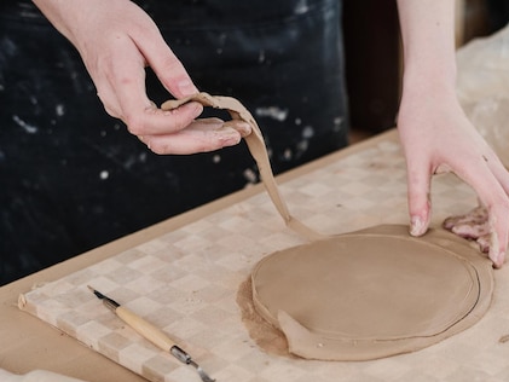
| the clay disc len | 19.2 centimeters |
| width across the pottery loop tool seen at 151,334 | 1.1 centimeters |
